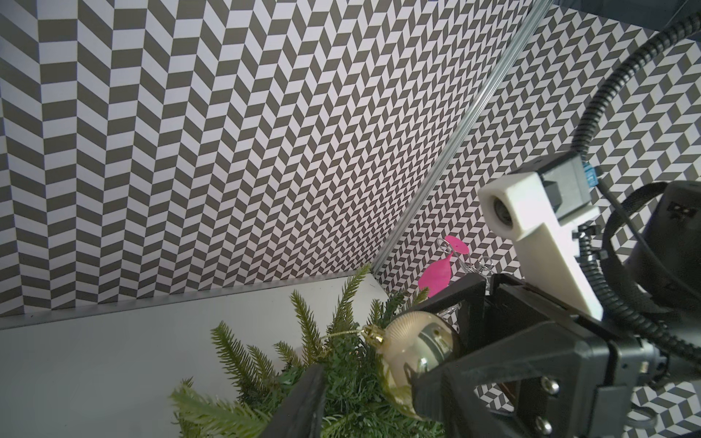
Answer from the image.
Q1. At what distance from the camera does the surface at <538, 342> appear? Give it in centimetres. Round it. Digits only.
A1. 12

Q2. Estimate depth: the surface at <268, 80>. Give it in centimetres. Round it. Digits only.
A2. 38

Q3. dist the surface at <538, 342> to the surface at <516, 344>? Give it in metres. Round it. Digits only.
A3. 0.01

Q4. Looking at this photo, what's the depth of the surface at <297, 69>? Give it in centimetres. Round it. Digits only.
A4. 39

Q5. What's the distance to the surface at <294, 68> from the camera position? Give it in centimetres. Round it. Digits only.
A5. 39

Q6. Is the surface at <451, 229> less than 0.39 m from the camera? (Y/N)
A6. N

